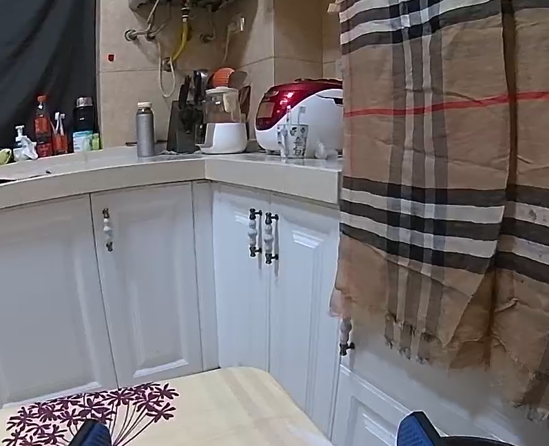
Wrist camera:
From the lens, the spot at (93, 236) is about 1.073 m away.
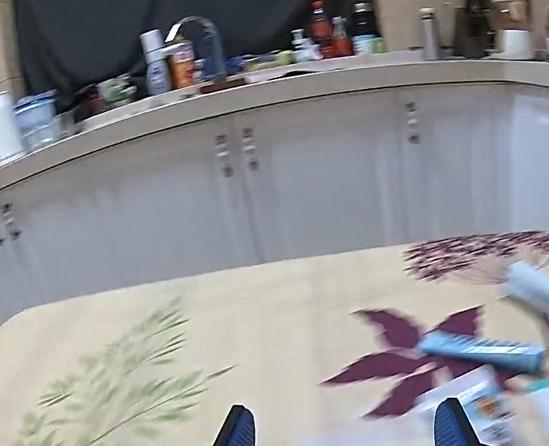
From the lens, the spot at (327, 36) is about 1.605 m away.
